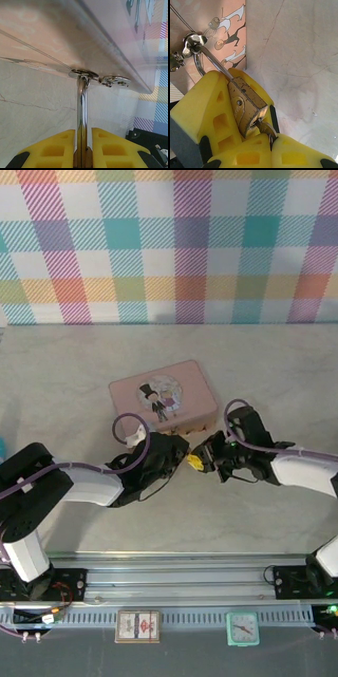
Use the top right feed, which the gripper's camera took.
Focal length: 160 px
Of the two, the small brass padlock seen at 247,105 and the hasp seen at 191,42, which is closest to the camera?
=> small brass padlock
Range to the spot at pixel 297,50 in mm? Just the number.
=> 124
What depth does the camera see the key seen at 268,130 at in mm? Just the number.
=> 88
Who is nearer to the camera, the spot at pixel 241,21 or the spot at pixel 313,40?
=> spot at pixel 313,40
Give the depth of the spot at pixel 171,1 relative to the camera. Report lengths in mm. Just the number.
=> 92
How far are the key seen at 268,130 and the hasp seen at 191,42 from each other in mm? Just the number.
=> 81
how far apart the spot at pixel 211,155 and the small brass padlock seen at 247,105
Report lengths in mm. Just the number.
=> 31
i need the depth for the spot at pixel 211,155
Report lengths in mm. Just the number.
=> 85
